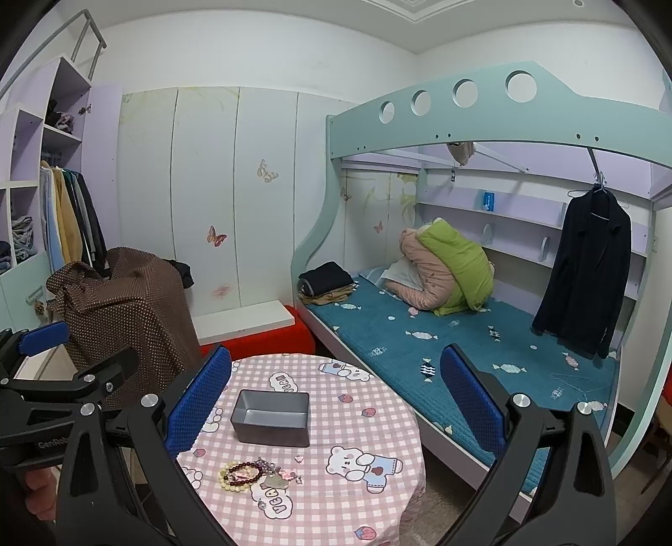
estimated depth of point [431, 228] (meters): 1.55
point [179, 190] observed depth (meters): 1.26
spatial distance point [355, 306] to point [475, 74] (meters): 1.39
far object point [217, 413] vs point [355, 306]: point [355, 306]
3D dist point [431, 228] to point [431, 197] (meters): 0.64
